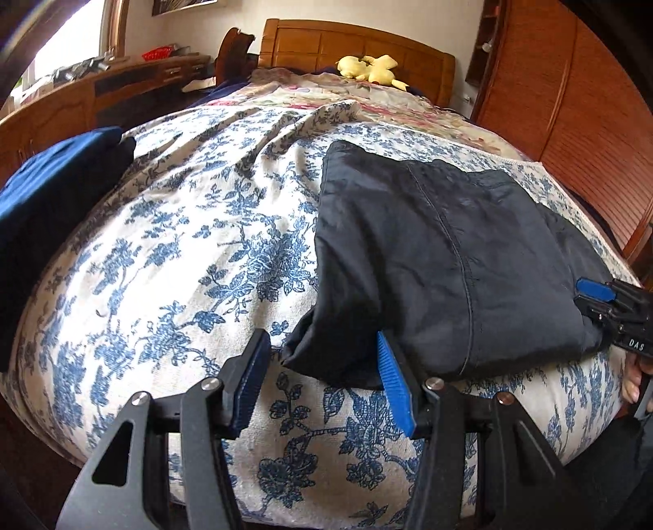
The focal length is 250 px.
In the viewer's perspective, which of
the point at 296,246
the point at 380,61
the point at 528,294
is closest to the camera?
the point at 528,294

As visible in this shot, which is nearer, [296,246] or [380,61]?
[296,246]

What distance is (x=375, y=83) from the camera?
125.4cm

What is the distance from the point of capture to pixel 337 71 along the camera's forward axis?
124.5 cm

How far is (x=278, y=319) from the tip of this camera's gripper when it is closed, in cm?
2.6

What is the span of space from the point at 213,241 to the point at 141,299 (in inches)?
2.88

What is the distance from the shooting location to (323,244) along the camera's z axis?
13.3 cm

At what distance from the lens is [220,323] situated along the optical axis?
0.12 metres

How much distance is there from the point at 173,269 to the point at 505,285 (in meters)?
0.22

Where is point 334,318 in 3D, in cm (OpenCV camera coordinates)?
(0.4, 2.0, 10.7)

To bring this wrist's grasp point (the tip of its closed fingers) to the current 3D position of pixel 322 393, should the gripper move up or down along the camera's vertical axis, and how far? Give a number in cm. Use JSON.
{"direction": "down", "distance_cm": 2.0}

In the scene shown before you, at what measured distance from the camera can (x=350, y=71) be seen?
120.2cm

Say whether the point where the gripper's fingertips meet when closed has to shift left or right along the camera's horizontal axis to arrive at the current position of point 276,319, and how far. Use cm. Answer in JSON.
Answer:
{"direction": "left", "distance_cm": 2.6}

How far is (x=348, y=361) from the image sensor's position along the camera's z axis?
0.11 m

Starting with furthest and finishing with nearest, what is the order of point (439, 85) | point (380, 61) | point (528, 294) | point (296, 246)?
point (439, 85) → point (380, 61) → point (296, 246) → point (528, 294)

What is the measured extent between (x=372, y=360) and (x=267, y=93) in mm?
1092

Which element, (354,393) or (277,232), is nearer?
(354,393)

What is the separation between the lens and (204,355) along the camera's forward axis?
107 millimetres

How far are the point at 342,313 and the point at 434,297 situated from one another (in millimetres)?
51

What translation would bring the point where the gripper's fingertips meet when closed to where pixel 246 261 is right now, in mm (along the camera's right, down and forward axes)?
(-53, -41, 37)

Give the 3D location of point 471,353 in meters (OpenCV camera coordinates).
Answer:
(0.072, 0.041, 0.103)

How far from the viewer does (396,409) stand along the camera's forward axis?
76mm

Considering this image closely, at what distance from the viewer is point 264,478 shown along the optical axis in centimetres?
7.4

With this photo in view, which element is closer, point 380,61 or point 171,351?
point 171,351

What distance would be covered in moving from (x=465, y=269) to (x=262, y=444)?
14.5cm

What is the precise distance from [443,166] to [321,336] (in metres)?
0.35

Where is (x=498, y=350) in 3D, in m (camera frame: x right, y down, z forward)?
(0.091, 0.042, 0.104)
